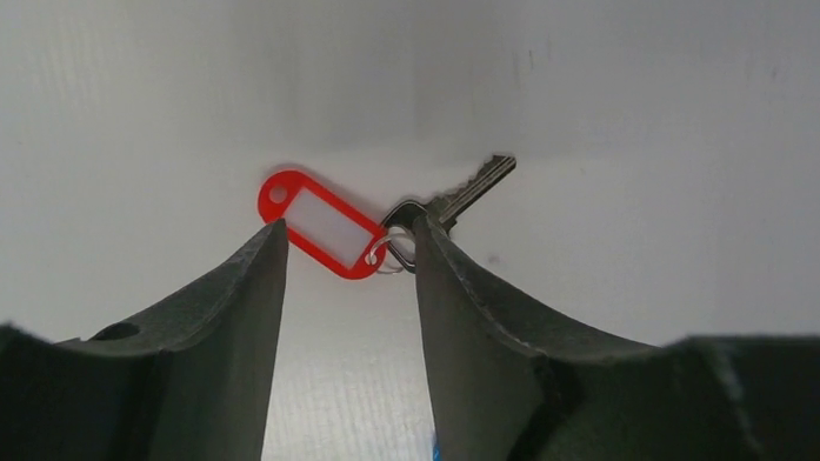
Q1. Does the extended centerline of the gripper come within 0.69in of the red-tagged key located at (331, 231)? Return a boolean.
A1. False

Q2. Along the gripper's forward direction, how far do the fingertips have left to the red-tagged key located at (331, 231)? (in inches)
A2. 0.8

